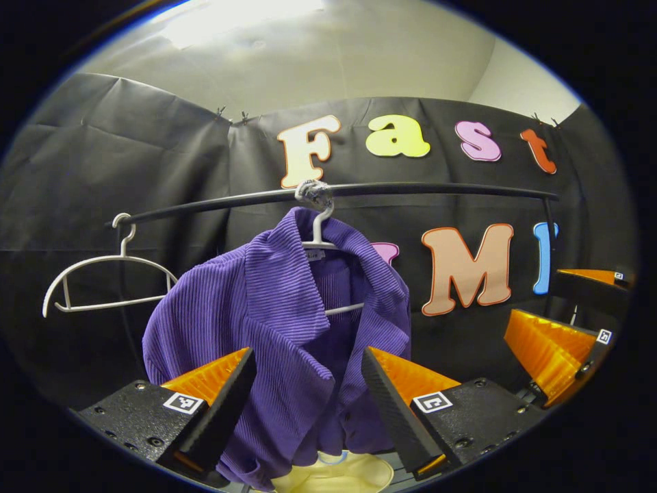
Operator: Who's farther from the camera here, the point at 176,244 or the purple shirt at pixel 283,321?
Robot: The point at 176,244
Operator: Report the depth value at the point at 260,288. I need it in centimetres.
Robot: 18.7 cm
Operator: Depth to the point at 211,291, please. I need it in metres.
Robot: 0.167 m
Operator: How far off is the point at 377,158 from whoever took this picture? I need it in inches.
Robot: 26.7 in
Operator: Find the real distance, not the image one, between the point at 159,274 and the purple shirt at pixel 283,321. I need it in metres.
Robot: 0.541 m
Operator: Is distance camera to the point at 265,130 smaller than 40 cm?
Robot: No
